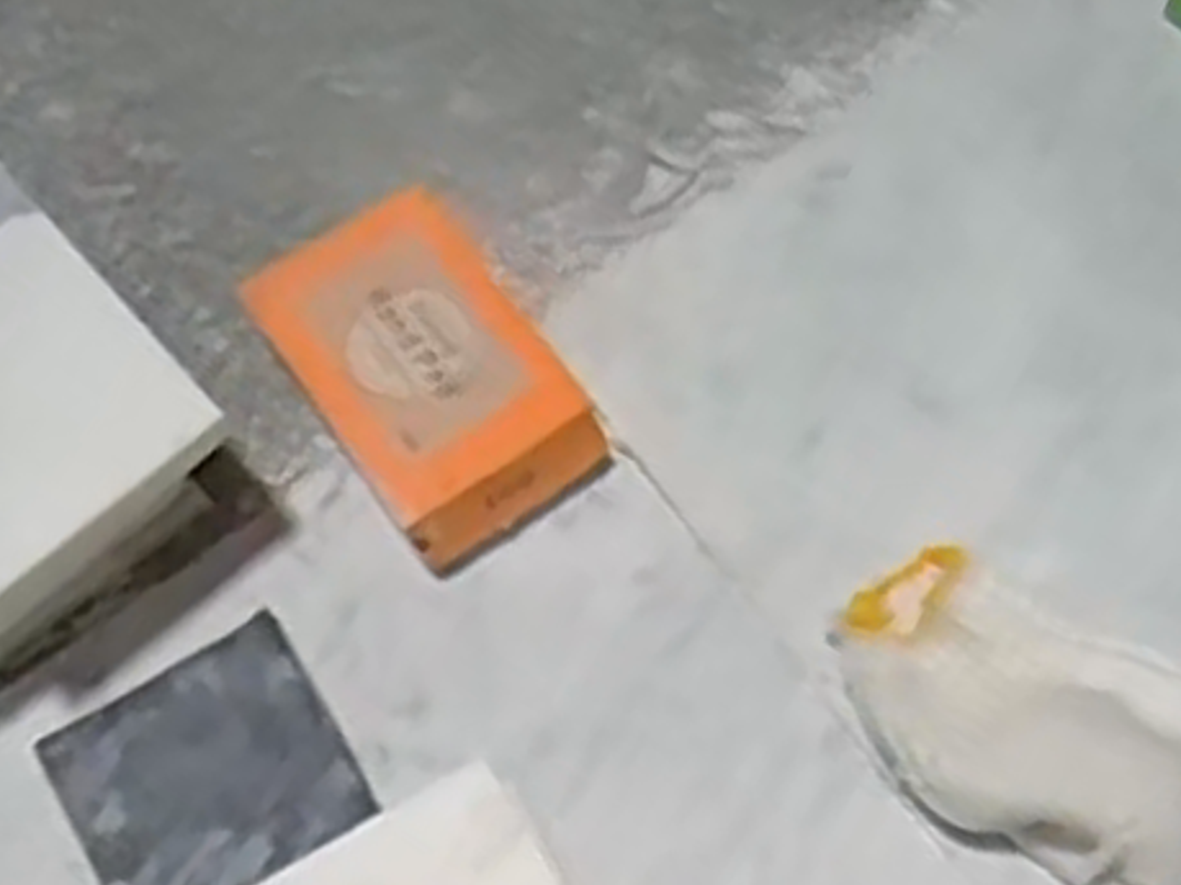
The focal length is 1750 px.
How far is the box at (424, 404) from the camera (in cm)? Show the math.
Endpoints: (331, 231), (531, 517)
Physical span ≈ 9.6 cm
Apparent span = √((531 - 331)² + (517 - 231)²) = 349 px
Distance from the camera = focal length × physical span / apparent span = 1750 × 9.6 / 349 = 48.1 cm
